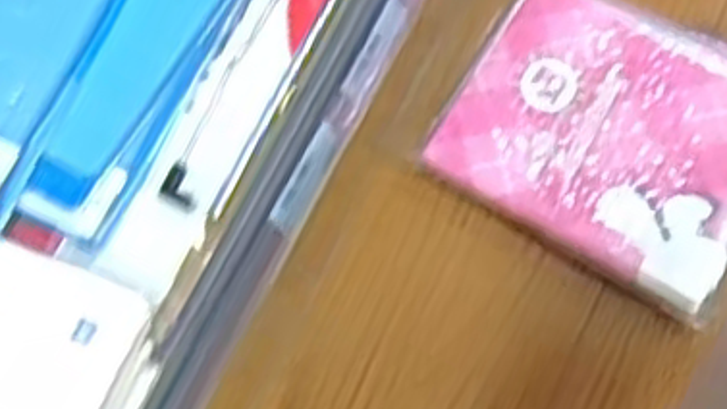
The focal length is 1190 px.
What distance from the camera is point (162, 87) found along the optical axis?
484 mm

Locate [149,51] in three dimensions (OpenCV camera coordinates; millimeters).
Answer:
(-86, -62, 485)

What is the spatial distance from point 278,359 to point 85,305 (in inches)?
5.99

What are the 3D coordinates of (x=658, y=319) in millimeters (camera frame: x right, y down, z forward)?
(141, 55, 559)

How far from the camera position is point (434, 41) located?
2.000ft

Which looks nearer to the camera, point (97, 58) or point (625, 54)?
point (97, 58)

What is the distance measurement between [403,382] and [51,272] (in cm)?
19.6

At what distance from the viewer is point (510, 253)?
22.88 inches

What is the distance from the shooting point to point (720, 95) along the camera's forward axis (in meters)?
0.571

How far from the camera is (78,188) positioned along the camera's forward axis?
1.535ft

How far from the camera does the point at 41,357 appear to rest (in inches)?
17.52

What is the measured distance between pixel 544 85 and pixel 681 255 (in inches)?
4.19

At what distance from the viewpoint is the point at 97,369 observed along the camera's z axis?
1.456 feet

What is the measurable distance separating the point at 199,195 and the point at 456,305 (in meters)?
0.164

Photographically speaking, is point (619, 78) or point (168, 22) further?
point (619, 78)

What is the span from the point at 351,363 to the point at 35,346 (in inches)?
7.08

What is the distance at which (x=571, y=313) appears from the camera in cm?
57.6

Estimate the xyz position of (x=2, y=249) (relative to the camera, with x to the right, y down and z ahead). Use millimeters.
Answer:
(-135, 17, 460)

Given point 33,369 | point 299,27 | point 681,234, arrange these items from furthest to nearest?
point 681,234 > point 299,27 > point 33,369

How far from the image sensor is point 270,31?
499 millimetres

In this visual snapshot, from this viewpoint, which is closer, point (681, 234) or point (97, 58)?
point (97, 58)

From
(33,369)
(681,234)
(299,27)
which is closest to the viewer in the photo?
(33,369)

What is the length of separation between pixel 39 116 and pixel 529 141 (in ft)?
0.753
